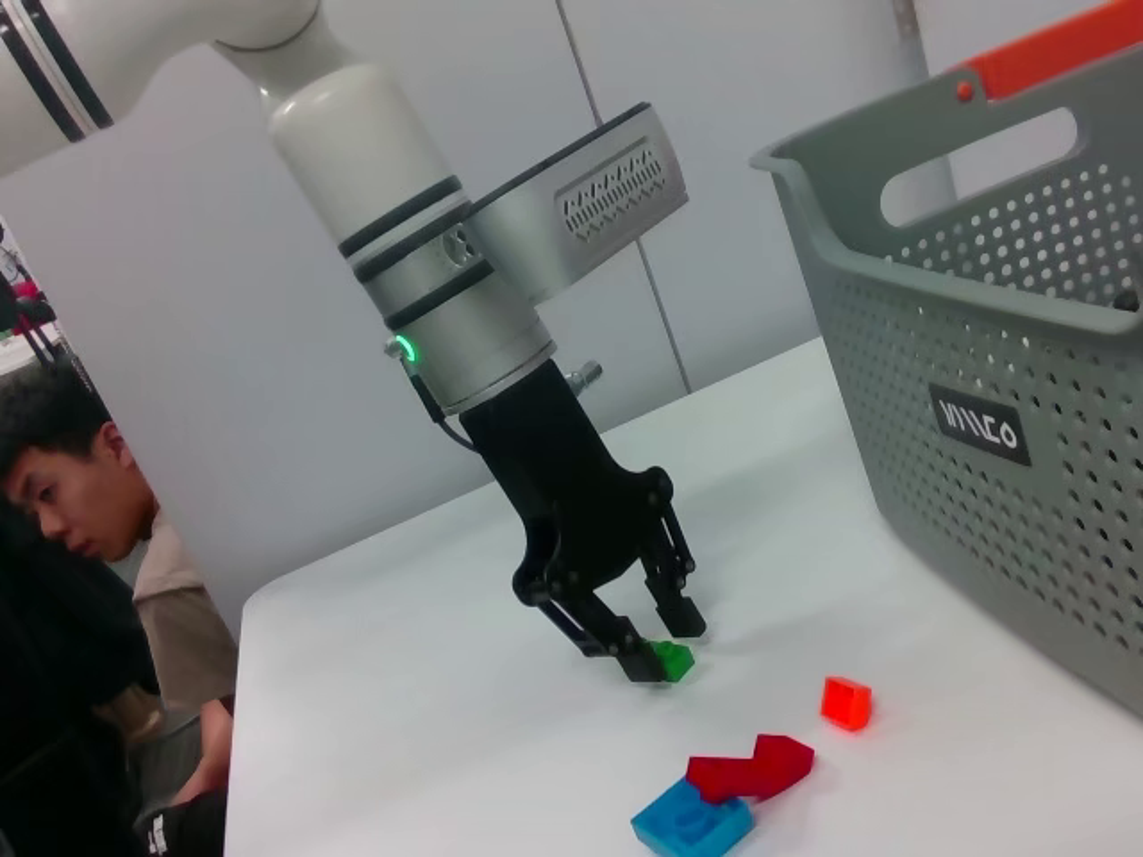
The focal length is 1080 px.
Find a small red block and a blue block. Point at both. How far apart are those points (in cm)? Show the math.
Small red block: at (847, 700), depth ≈ 42.6 cm
Blue block: at (681, 825), depth ≈ 39.5 cm
Offset across the image ≈ 7.8 cm
Depth offset = 42.6 − 39.5 = 3.1 cm
Total distance = √(offset across the image² + depth offset²) = √(7.8² + 3.1²) = 8.4 cm
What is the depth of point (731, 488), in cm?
65.8
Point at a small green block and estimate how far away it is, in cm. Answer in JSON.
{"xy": [675, 659], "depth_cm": 49.9}
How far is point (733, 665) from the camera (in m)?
0.494
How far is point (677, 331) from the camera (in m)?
0.854
